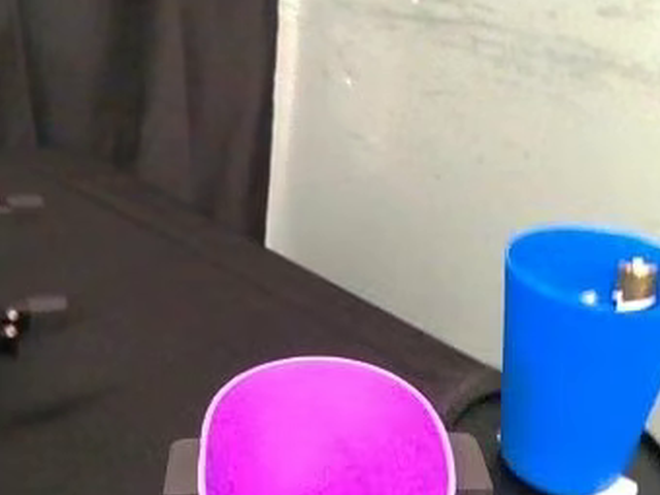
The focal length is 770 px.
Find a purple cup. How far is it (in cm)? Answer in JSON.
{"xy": [327, 455], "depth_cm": 17.1}
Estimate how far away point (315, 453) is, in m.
0.17
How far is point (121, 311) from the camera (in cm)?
56.2
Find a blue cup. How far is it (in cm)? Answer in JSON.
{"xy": [585, 363], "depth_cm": 23.7}
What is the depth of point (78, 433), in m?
0.44
